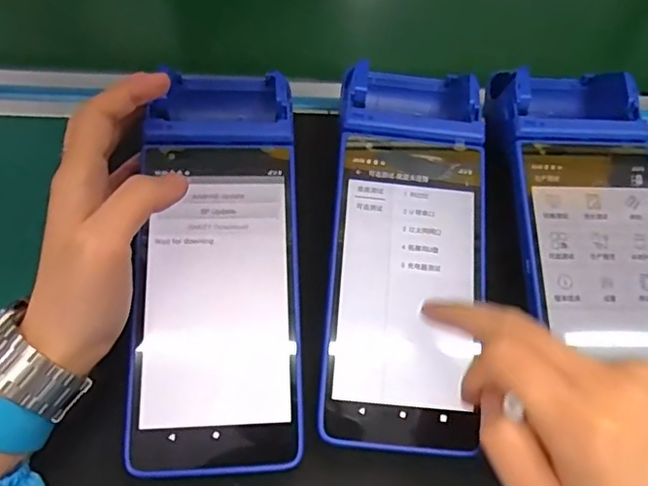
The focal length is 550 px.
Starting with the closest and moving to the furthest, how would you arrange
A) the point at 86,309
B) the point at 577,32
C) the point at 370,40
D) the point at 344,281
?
the point at 86,309, the point at 344,281, the point at 577,32, the point at 370,40

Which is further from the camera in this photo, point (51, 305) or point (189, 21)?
point (189, 21)

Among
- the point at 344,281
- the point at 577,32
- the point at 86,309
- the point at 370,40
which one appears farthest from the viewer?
the point at 370,40

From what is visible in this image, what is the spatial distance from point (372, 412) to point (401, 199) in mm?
111

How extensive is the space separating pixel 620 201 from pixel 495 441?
0.580 ft

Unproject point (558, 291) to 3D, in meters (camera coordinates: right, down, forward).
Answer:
(0.122, 0.025, 0.289)

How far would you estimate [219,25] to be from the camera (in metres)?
0.975

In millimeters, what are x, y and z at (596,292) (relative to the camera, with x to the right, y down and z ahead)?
(142, 26, 290)

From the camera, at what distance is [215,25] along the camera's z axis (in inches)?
38.40

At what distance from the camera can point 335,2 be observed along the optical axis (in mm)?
1003

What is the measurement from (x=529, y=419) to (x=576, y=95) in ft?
0.843

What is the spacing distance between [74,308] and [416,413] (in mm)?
160

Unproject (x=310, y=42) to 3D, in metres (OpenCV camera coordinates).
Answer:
(-0.025, -0.370, 1.023)

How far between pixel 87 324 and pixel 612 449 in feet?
0.651

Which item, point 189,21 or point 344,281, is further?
point 189,21

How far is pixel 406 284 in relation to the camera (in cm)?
28.3

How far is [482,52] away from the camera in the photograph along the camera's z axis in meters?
1.057

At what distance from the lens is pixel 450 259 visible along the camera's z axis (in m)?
0.289

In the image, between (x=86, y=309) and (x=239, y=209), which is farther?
(x=239, y=209)

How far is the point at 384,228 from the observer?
291 mm

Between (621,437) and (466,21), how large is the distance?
99.7cm

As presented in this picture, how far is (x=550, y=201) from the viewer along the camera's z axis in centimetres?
30.4

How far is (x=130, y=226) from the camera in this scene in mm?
224
